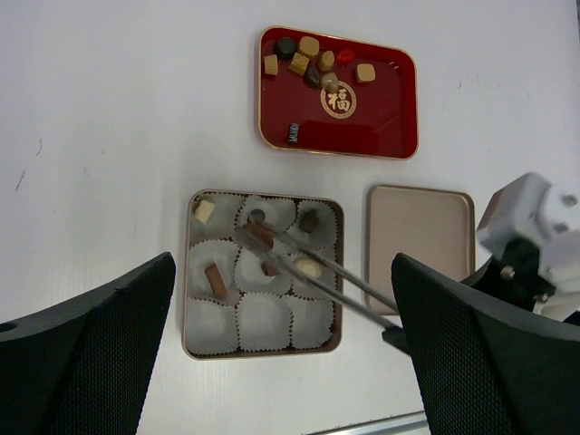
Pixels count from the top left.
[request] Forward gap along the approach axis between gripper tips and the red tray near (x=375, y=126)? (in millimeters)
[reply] 352 millimeters forward.
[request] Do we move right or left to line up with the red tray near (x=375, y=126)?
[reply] For the red tray near (x=375, y=126), it's right.
